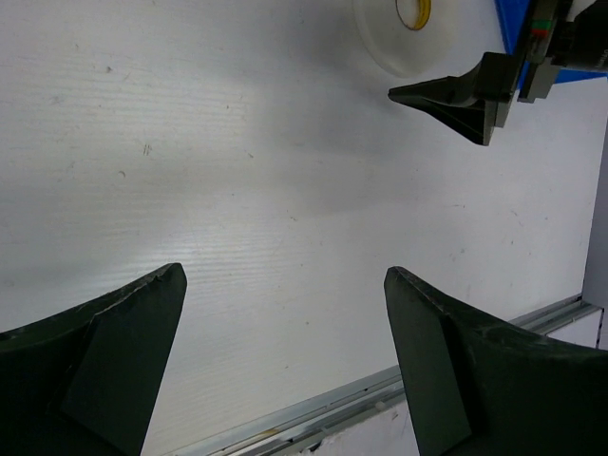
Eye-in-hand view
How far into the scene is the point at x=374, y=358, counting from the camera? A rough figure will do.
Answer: 35 cm or so.
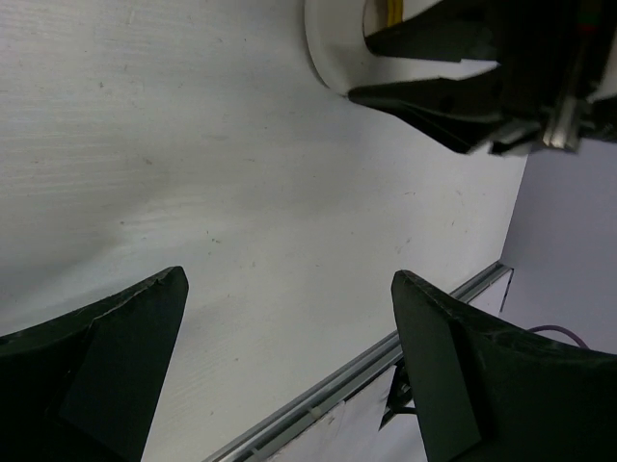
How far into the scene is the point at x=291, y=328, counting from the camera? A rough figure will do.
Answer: 27 cm or so.
